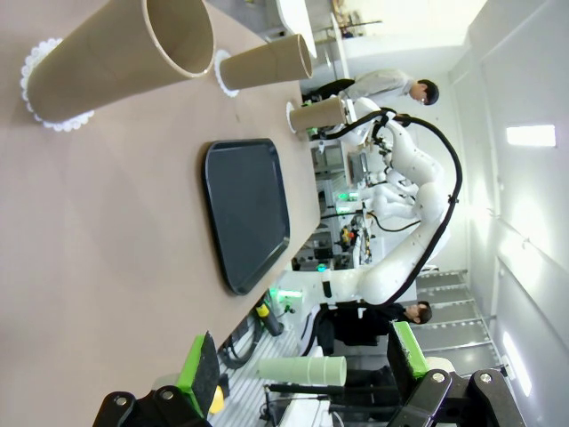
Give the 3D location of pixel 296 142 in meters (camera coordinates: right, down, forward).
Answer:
(0.041, -0.235, 0.990)

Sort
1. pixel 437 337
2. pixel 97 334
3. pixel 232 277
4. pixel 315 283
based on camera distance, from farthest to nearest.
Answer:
pixel 437 337
pixel 315 283
pixel 232 277
pixel 97 334

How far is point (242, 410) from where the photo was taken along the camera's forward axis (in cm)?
77.6

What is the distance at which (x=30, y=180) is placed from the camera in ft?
0.70

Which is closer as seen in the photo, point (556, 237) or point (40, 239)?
point (40, 239)

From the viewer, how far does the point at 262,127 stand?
733 millimetres

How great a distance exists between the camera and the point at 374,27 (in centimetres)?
359.0

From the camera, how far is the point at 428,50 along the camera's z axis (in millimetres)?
3352

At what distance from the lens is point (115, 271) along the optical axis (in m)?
0.30

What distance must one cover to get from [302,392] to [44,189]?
0.74 metres

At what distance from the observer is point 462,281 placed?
15.571 feet

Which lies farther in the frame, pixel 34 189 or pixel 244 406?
pixel 244 406

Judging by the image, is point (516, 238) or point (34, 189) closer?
point (34, 189)

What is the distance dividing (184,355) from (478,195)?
455.6 cm

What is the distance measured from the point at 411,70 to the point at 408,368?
4787mm

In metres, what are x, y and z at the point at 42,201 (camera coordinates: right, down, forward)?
(-0.208, -0.015, 0.226)

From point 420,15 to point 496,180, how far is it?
7.408 ft

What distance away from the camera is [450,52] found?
3.36 meters

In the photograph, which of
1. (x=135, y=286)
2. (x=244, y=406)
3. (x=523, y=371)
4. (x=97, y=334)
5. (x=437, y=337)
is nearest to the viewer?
(x=97, y=334)

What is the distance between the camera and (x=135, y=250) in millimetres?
336

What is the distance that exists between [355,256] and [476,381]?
8.479ft

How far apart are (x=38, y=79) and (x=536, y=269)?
3.44 m

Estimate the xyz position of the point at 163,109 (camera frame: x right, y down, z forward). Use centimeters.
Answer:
(-16.1, -14.6, 39.9)
